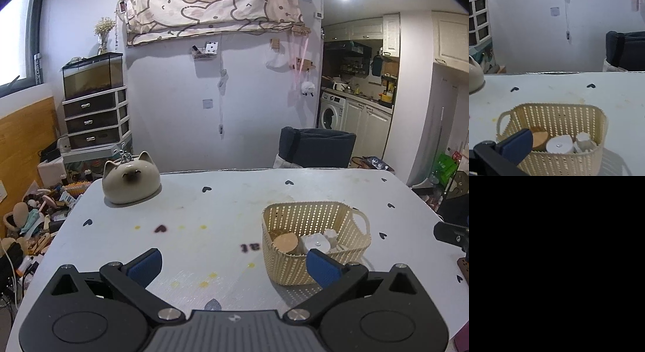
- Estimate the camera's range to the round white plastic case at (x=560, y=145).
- Around 15.5 inches
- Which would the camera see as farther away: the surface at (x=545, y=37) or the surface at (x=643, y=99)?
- The surface at (x=545, y=37)
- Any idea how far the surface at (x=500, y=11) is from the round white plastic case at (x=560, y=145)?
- Around 45.6 inches
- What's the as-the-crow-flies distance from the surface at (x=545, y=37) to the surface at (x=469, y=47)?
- Around 19.1 inches
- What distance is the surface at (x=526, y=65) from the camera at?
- Around 57.3 inches
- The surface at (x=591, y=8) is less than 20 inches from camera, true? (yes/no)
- No
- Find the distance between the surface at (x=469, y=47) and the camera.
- Around 46.5 inches
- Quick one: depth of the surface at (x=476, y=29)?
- Around 46.8 inches
